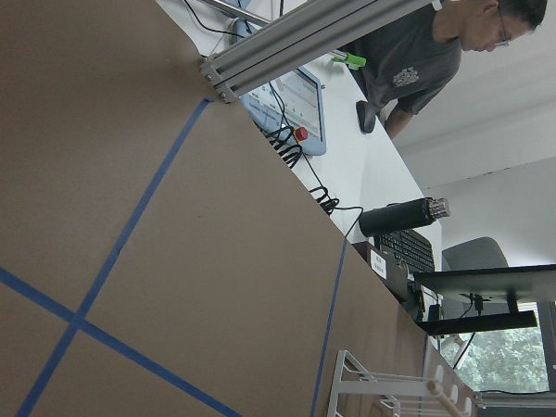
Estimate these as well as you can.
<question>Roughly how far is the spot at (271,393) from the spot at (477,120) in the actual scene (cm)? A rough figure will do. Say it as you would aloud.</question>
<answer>Two hundred thirty centimetres</answer>
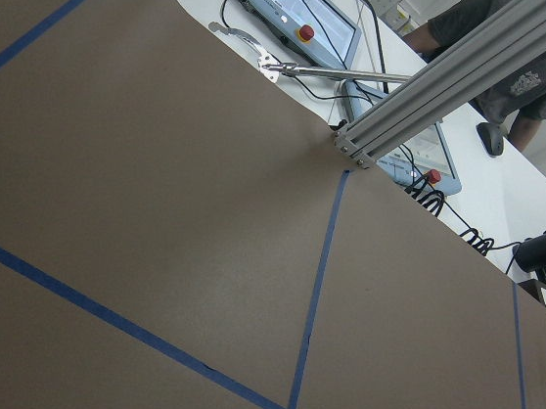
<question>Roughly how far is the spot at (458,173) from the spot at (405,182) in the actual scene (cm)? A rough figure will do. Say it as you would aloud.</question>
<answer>Thirty centimetres</answer>
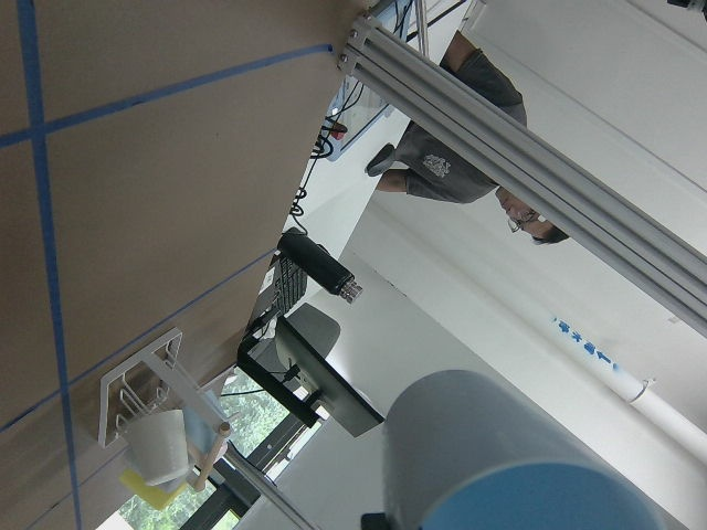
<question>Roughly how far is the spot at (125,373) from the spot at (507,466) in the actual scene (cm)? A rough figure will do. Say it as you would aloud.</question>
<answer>Seventy centimetres</answer>
